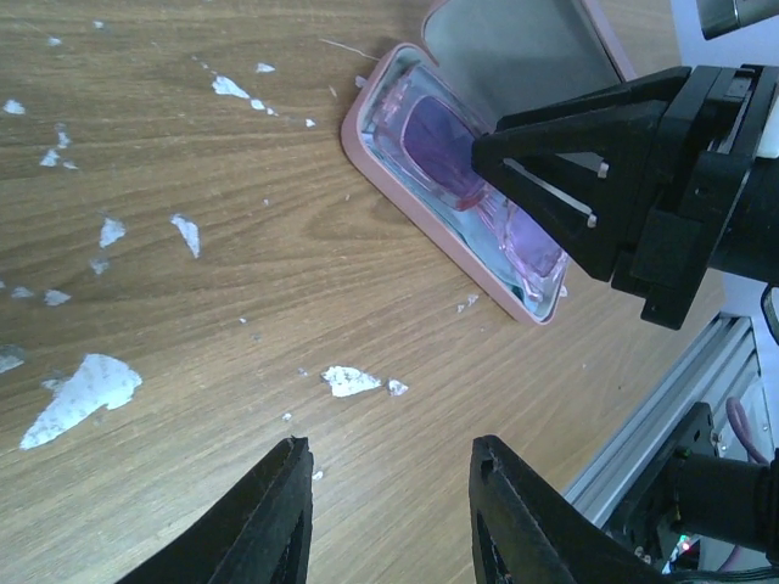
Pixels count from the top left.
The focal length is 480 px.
For alignment with the pink case near x=555, y=49, what lateral step should the arm take? Use millimeters. Roughly is fine. Answer in JSON. Count right as positive.
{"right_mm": 73}

Report the pink case near x=555, y=49's offset above or below the gripper's aim line in the gripper's frame. Use millimeters. Roughly is fine. Answer in JSON. Count down as positive.
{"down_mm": -81}

Tool tip moves 200 mm along its heading. Still short of the pink case near x=555, y=49 afterwards? Answer in JSON.
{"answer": false}

